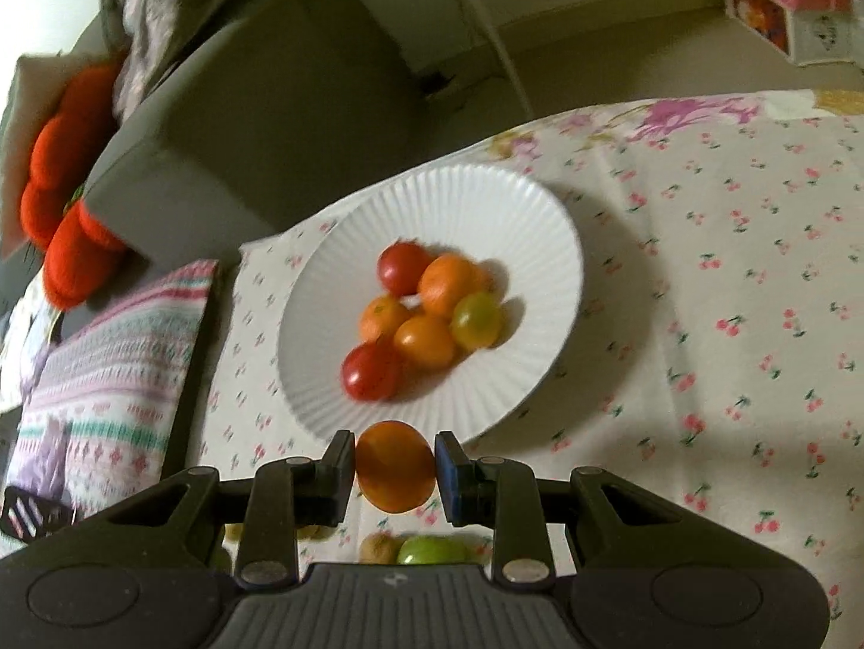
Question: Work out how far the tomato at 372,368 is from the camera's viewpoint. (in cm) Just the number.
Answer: 24.9

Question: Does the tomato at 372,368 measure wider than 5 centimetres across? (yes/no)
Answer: no

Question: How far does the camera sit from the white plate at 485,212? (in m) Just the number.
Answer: 0.285

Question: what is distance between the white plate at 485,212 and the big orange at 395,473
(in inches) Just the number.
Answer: 8.1

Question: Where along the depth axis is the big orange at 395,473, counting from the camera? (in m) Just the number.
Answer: 0.135

